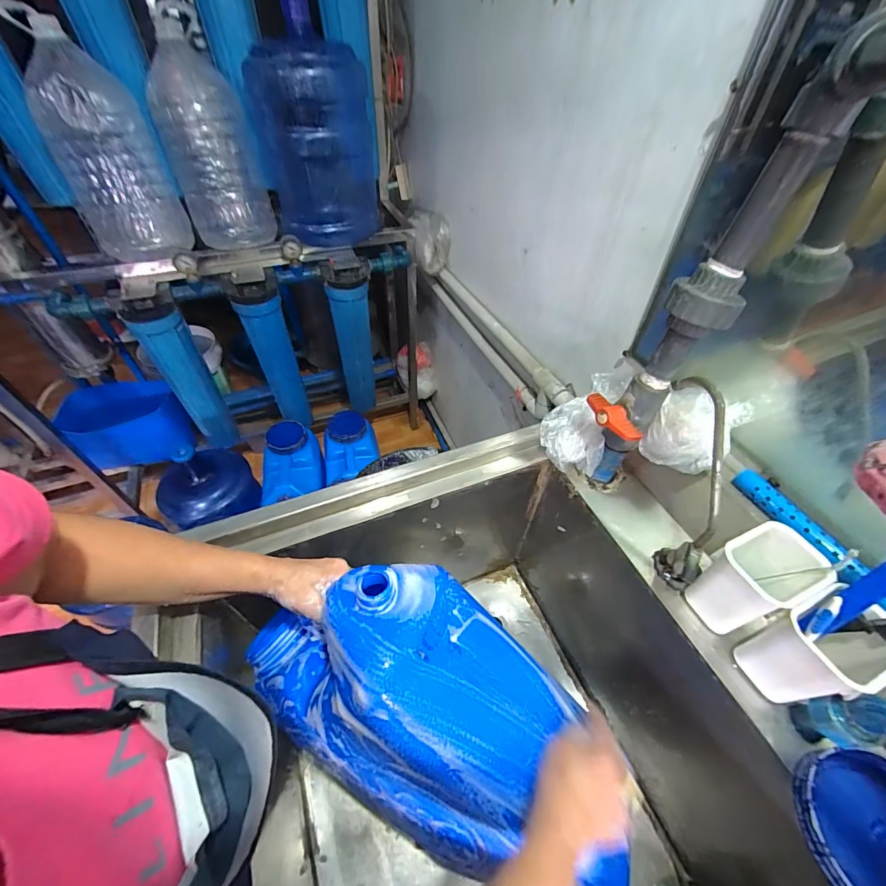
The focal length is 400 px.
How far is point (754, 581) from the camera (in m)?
0.393
